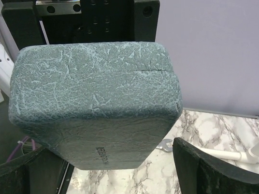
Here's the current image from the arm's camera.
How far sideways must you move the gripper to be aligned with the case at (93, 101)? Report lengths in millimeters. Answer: left 6 mm
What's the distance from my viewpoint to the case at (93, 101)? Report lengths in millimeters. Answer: ~65 mm
